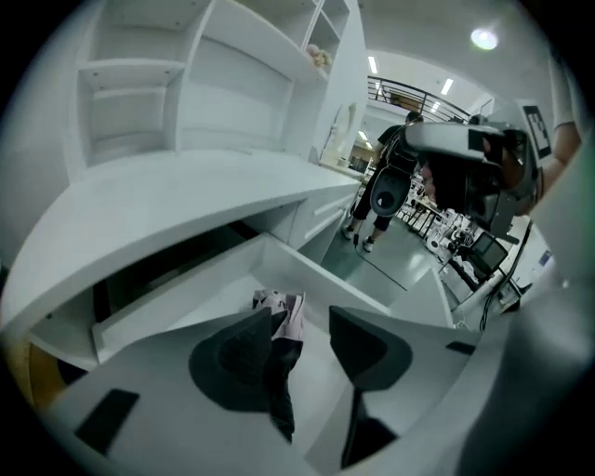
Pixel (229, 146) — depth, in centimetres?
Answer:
56.4 centimetres
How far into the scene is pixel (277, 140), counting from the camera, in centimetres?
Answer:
78.4 centimetres
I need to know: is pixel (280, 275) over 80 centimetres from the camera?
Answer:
no
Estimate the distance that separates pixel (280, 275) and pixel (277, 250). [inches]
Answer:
2.4 inches
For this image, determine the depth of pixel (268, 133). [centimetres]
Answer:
70.1 centimetres
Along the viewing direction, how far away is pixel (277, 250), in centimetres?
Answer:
31.2 centimetres
